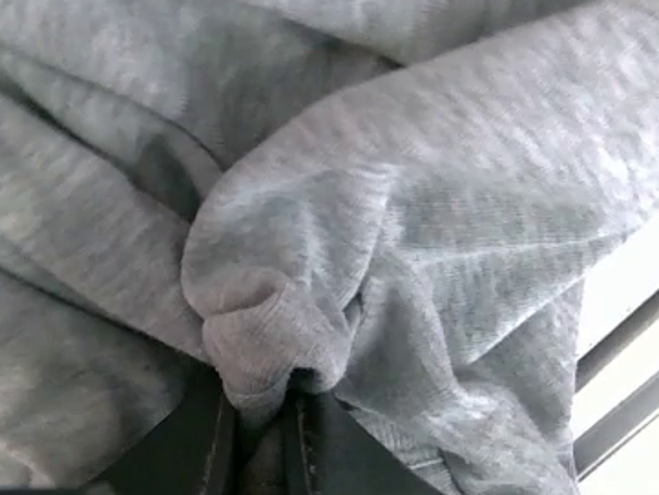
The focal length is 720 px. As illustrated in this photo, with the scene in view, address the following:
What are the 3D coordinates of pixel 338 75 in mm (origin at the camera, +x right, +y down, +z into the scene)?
(1, -31, 130)

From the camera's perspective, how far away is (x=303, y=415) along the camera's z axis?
0.10m

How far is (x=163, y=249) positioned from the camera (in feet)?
0.41

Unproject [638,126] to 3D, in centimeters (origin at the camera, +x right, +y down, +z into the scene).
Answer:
(4.9, -1.9, 11.8)

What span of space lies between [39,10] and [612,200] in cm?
9.8

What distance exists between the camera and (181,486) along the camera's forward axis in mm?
76

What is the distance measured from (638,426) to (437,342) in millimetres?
69

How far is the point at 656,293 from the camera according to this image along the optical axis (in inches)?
6.21

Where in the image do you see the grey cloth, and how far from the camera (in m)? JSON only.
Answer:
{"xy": [451, 179], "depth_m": 0.116}

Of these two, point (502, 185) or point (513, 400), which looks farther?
point (513, 400)

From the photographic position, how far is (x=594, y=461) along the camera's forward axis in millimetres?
167

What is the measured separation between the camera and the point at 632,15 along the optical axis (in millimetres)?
119

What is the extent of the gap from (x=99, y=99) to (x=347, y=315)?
0.185ft

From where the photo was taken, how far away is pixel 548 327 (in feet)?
0.47

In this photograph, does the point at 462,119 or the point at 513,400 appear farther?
the point at 513,400

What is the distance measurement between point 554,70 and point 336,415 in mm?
64

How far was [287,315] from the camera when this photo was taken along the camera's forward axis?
109 mm
